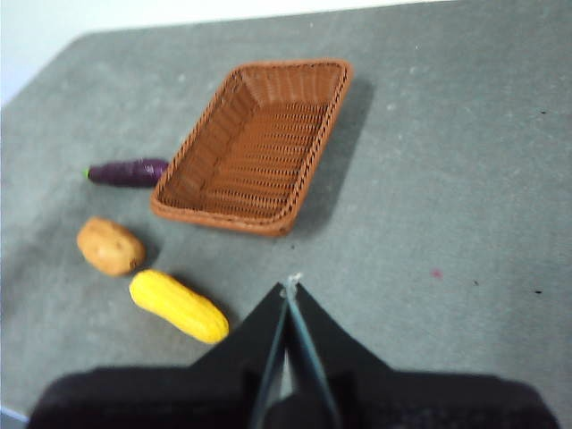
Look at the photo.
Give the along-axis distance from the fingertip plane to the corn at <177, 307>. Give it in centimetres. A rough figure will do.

23 centimetres

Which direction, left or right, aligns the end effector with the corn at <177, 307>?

left

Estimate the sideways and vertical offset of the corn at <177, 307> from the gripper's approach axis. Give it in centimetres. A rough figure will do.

left: 12 centimetres; down: 16 centimetres

